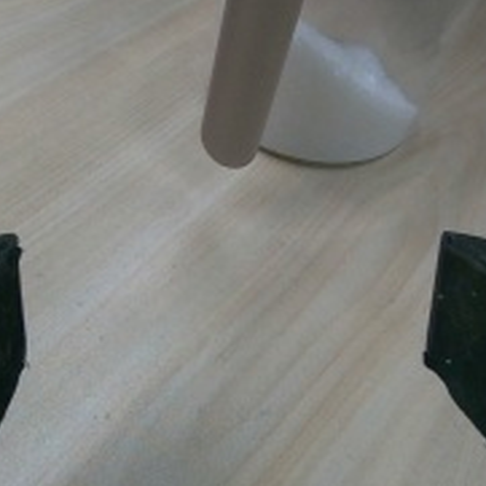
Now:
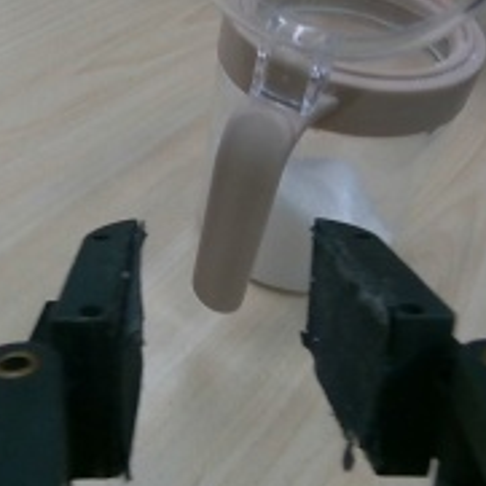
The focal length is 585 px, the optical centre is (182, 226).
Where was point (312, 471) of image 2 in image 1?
[329, 337]
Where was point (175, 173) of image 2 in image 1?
[183, 46]
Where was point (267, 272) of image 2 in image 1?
[281, 141]
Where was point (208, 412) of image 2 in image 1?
[215, 276]
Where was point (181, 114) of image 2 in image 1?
out of view
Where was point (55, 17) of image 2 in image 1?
out of view
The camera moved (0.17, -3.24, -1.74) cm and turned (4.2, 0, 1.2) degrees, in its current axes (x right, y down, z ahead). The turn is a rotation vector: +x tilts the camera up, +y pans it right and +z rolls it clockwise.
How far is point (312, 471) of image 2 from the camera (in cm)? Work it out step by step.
In image 1: (329, 337)
Lens distortion: small
Without the rotation = (329, 337) rotated by (-4.2, 0, -1.2) degrees = (334, 379)
Shift in y = 379 - 471 = -92 px
Pixels from centre = 379 - 226 = 153 px
Depth = (focal length * move down - pixels from centre * move ahead) / shift = (585 * (-3.24) - 153 * (-1.74)) / (-92) = (-1895.4 - (-266.22)) / (-92) = -1629.18 / (-92) = 17.7 cm
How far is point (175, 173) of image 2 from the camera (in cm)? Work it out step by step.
In image 1: (183, 46)
Lens distortion: small
Without the rotation = (183, 46) rotated by (-4.2, 0, -1.2) degrees = (180, 92)
Shift in y = 92 - 173 = -81 px
Pixels from centre = 92 - 226 = -134 px
Depth = (focal length * move down - pixels from centre * move ahead) / shift = (585 * (-3.24) - (-134) * (-1.74)) / (-81) = (-1895.4 - 233.16) / (-81) = -2128.56 / (-81) = 26.3 cm
